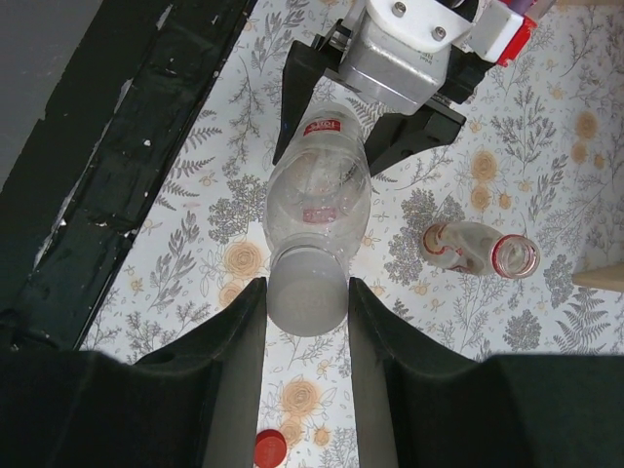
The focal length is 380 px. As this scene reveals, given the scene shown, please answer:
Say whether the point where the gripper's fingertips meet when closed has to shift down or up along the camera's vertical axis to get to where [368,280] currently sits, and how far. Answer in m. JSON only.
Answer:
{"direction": "down", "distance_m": 0.031}

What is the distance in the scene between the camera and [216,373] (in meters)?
0.07

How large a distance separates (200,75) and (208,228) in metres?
0.16

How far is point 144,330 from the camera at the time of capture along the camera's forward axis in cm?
39.2

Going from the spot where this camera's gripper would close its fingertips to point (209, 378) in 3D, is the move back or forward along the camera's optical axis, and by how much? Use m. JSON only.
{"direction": "back", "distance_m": 0.086}

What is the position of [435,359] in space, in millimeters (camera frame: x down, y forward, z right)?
(23, 74, 24)

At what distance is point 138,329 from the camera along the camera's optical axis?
1.282ft

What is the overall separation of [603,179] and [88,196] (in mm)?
664

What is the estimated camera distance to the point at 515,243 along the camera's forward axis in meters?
0.34

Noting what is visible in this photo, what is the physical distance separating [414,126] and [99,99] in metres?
0.31

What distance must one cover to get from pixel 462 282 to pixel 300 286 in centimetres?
40.2

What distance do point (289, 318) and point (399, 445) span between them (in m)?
0.08

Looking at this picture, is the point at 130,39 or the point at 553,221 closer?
the point at 130,39

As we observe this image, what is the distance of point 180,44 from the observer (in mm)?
394

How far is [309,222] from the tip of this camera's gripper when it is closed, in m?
0.04

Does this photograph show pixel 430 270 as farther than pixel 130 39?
Yes

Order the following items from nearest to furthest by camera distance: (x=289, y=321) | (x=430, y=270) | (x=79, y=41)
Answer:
1. (x=289, y=321)
2. (x=79, y=41)
3. (x=430, y=270)

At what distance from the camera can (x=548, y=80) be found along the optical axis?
515 millimetres

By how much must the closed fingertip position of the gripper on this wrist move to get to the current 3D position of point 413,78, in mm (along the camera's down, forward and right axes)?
(-86, 10, 44)

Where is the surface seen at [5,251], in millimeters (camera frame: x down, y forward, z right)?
(12, 358, -290)

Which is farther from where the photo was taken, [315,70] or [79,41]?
[79,41]

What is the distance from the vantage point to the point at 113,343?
385 mm

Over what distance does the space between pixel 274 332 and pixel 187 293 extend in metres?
0.10

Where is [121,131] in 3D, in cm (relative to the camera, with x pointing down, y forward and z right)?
(-10.8, 38.3, -19.2)

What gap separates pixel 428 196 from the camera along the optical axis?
472mm

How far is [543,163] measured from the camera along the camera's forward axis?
517 mm

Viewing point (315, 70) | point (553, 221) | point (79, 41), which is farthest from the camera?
point (553, 221)
